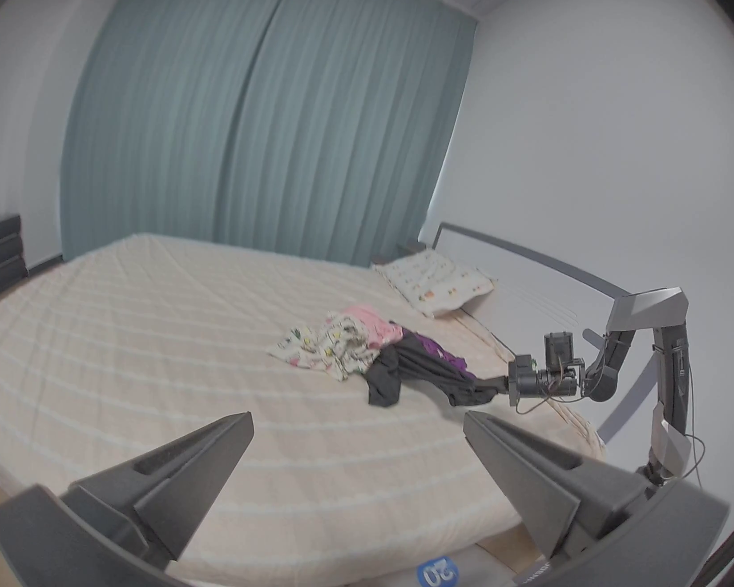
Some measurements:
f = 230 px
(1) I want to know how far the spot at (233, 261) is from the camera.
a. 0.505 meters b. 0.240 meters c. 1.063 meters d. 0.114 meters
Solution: c
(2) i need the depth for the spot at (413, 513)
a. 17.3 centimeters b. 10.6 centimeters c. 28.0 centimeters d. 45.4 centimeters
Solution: c
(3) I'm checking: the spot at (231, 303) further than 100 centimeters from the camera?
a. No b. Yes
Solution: a
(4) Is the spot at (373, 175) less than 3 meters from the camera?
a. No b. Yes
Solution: b
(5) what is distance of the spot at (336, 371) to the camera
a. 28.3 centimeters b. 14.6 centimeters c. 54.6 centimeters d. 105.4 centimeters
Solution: c
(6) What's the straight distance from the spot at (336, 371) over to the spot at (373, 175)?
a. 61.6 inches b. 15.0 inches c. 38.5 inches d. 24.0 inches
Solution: a
